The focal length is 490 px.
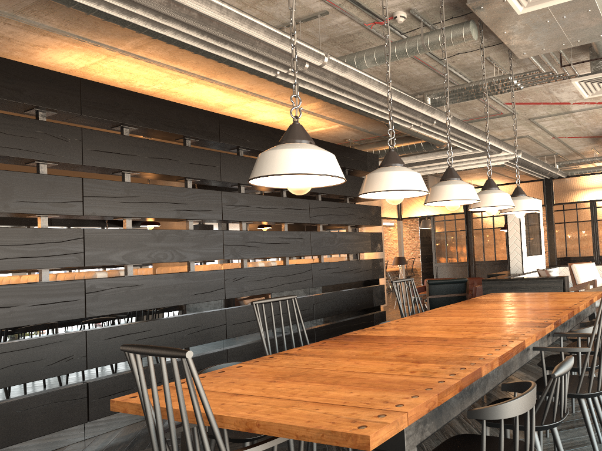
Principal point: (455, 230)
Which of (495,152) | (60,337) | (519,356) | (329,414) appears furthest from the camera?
(495,152)

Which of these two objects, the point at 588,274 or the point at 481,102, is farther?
the point at 588,274

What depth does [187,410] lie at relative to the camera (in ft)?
5.22

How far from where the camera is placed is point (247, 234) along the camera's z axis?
5.05 metres

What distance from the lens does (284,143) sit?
1812 millimetres

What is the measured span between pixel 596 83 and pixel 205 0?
3220 mm

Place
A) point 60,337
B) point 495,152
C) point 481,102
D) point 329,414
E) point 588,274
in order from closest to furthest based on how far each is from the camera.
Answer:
point 329,414 → point 60,337 → point 481,102 → point 495,152 → point 588,274

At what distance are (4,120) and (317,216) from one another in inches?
121

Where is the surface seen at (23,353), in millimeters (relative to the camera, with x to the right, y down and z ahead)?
(-2932, 839, 3320)

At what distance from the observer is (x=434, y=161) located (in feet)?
26.1

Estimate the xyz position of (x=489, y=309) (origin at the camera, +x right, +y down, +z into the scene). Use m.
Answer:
(0.26, 0.61, 3.77)

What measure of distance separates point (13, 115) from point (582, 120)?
21.1 feet

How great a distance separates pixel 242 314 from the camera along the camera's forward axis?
194 inches

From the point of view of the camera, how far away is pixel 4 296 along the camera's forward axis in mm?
3249

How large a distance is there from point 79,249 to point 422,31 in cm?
307

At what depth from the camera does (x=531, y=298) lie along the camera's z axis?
4364mm

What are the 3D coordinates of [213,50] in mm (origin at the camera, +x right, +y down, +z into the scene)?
(-1672, -1238, 3357)

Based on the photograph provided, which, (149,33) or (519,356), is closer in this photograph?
(519,356)

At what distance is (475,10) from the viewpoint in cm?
328

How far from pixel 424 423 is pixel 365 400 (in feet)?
0.68

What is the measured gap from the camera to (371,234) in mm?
6997

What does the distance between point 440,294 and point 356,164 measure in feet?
8.89

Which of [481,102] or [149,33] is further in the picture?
[481,102]
